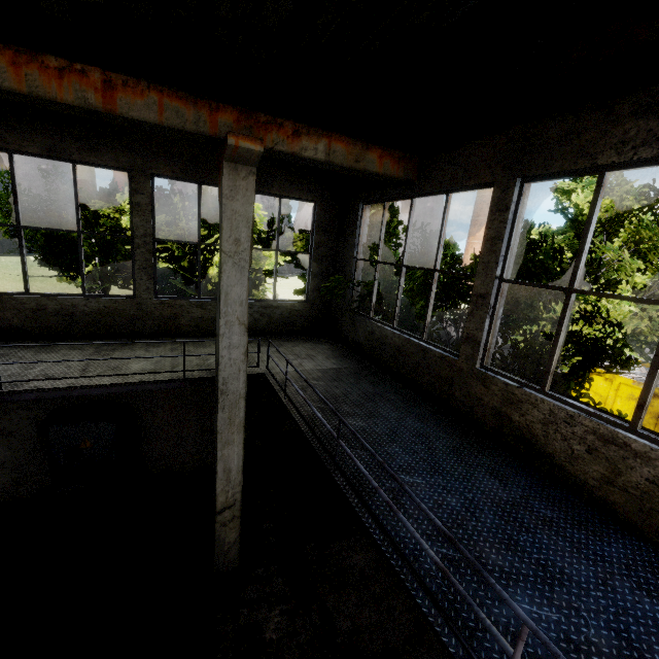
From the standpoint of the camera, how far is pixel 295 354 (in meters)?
7.52

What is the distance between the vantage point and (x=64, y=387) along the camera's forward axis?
4.98 meters

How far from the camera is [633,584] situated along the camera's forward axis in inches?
107

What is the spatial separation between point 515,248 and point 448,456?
9.83 feet

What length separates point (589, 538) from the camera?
3148mm

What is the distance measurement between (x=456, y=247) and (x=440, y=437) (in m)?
22.7

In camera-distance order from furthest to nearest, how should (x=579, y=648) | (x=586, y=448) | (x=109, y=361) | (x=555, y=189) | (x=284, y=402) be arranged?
(x=555, y=189)
(x=109, y=361)
(x=284, y=402)
(x=586, y=448)
(x=579, y=648)

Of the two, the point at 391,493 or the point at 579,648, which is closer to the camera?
the point at 579,648

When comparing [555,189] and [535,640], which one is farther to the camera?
[555,189]

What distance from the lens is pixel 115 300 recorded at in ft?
23.4

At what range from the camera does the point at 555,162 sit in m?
3.87

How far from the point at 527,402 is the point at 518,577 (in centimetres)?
213

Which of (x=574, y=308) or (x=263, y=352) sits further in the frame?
(x=574, y=308)

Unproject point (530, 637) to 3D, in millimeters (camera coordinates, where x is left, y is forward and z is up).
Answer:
(-1371, 2244, -2100)

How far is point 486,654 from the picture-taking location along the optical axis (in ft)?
6.97

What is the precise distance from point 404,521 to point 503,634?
2.93 feet

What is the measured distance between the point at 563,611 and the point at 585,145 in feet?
14.4

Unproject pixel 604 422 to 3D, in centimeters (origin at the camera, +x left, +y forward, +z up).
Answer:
(-295, 352, -100)

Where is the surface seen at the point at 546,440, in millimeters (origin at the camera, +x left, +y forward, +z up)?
(-2639, 4012, -1348)

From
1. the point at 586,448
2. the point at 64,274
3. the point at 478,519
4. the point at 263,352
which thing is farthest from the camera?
the point at 64,274

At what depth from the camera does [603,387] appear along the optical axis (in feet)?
50.7

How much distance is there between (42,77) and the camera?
3697 mm

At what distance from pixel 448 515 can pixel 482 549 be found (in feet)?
1.32
